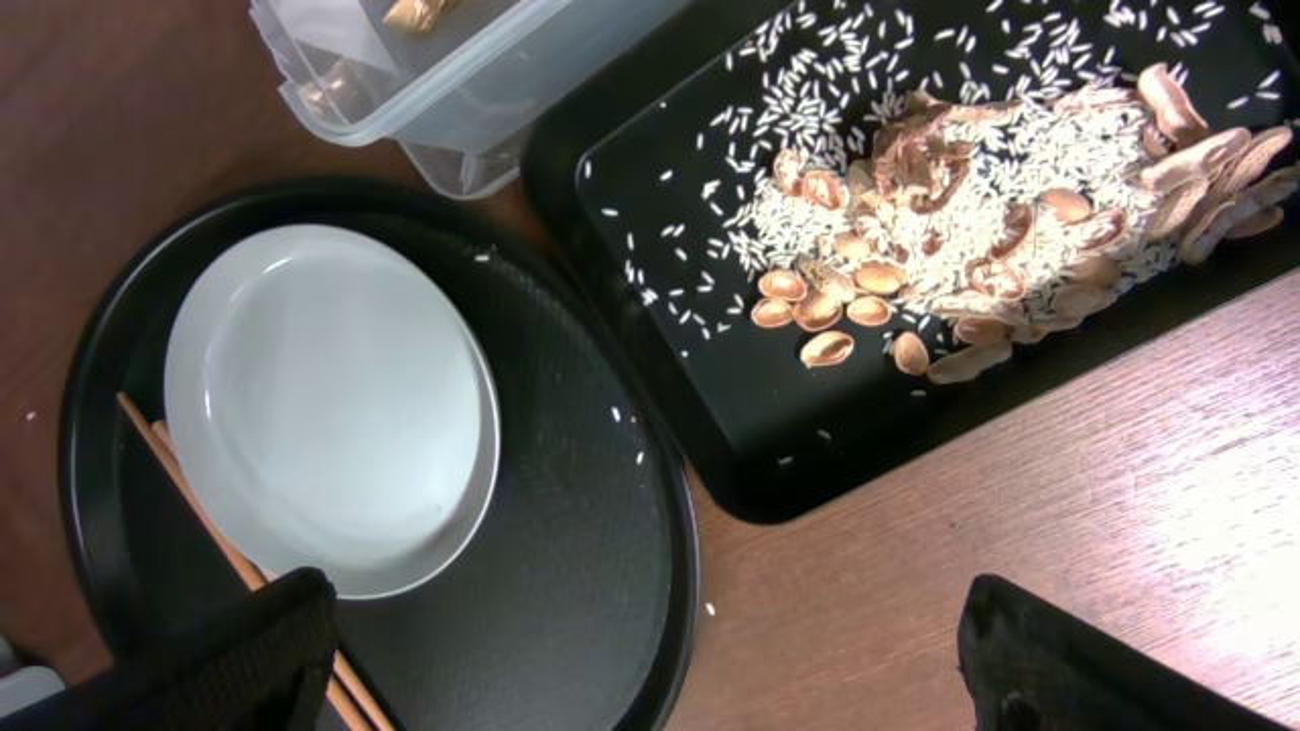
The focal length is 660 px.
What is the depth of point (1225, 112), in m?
0.241
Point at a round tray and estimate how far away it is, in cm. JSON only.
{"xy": [539, 640], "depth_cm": 33.7}
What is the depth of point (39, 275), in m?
0.379
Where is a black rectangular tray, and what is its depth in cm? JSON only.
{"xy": [793, 433], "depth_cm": 29.4}
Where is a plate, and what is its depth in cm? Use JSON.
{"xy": [332, 403], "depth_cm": 34.1}
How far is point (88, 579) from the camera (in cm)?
37.7
